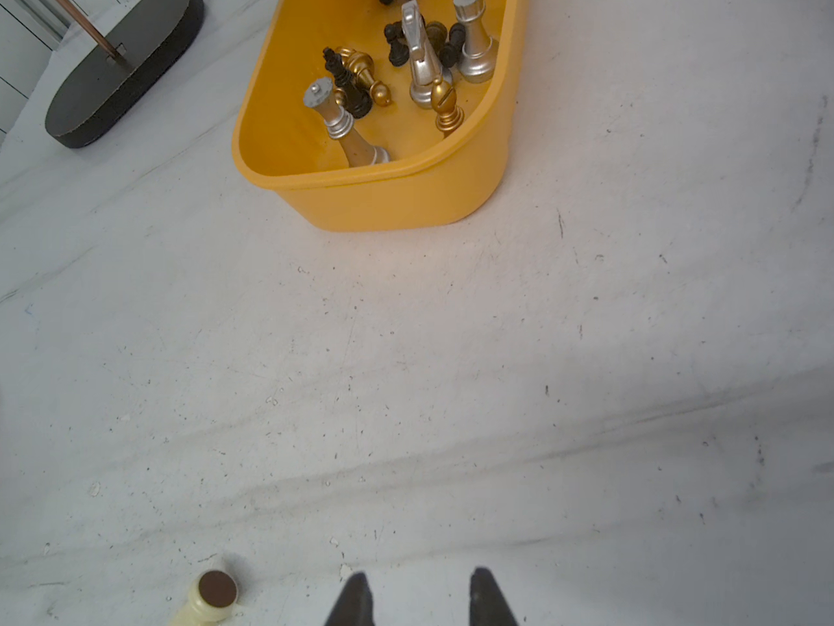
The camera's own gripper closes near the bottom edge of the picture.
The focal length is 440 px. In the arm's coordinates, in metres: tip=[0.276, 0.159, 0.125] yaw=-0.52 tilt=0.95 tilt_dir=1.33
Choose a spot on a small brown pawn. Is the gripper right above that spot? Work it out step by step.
Small brown pawn: at (444, 99)
Going straight down, the gripper lands at: (508, 583)
Error right in the picture: about -0.006 m
Error up in the picture: about 0.212 m
Picture right, in the arm's axes = (cos(yaw), sin(yaw)) = (cos(-0.52), sin(-0.52)) = (0.868, -0.497)
Picture up, in the arm's axes = (-sin(yaw), cos(yaw)) = (0.497, 0.868)
Move = error right * picture right + error up * picture up = -0.006 * (0.868, -0.497) + 0.212 * (0.497, 0.868) = (0.100, 0.187) m
Target = tip + move = (0.276, 0.159) + (0.100, 0.187) = (0.376, 0.346) m
Length of the move = sqrt(0.100^2 + 0.187^2) = 0.212 m
Lined up (within 0.02 m)? 0.212 >= 0.02, so no
